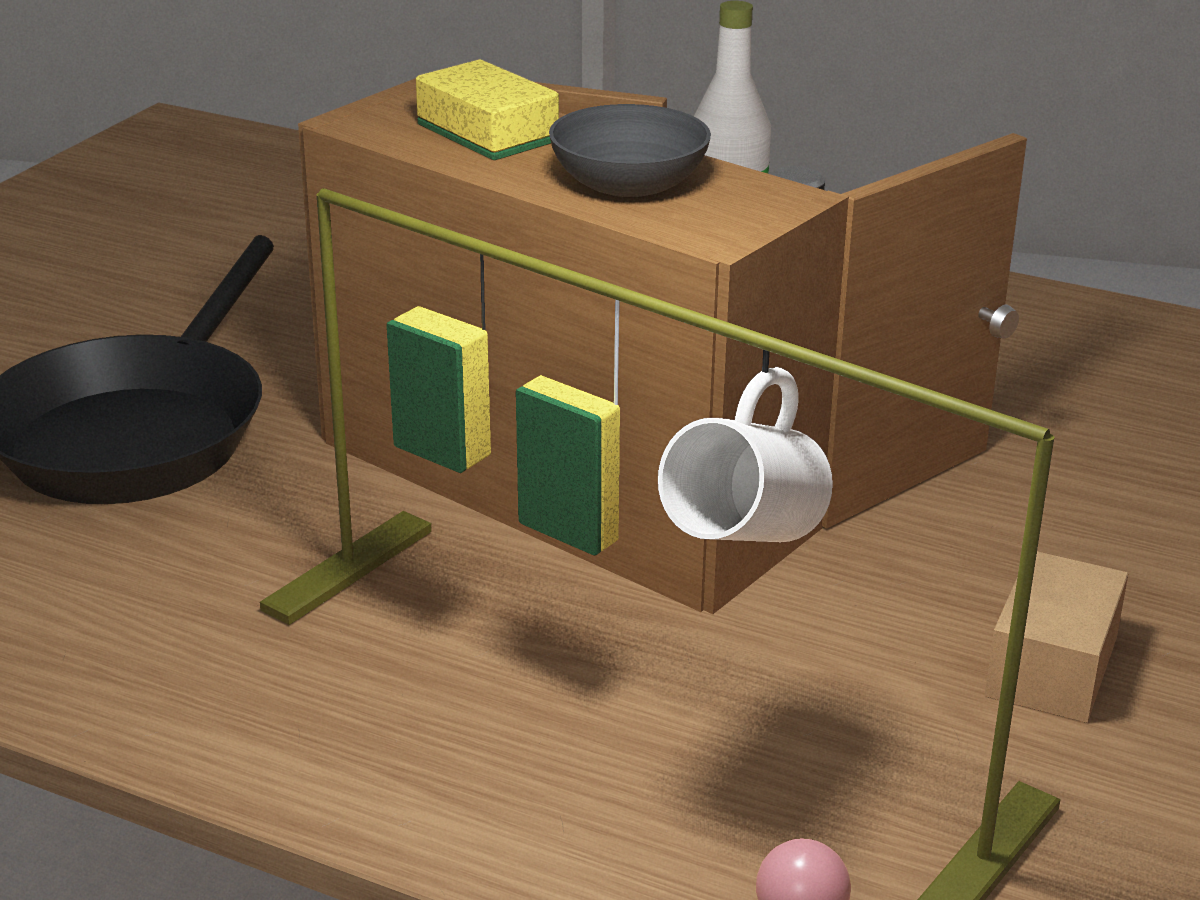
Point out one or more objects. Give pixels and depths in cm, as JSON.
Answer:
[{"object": "sponge", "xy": [486, 108], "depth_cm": 142.6}, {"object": "mug", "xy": [728, 477], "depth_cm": 121.2}]

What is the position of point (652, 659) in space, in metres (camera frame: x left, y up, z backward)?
(-0.038, -0.152, -1.382)

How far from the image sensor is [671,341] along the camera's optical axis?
4.398 ft

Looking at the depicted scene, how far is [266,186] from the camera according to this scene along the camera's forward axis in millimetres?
2128

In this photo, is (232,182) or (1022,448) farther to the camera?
(232,182)

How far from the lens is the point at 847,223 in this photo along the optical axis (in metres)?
1.40

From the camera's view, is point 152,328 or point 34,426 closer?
point 34,426

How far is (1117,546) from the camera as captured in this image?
1516mm

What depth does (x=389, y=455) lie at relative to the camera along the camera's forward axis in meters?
1.59

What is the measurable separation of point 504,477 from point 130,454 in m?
0.34

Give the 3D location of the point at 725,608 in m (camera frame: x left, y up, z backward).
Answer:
(-0.095, -0.120, -1.437)

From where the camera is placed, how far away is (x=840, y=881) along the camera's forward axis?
1123 mm

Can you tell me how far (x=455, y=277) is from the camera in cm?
145.4

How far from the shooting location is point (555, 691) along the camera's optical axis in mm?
1348

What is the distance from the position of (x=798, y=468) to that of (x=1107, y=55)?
2.65 metres

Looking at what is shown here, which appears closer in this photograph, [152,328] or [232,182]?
[152,328]

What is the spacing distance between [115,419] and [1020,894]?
0.89 m

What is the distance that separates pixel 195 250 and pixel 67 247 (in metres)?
0.13
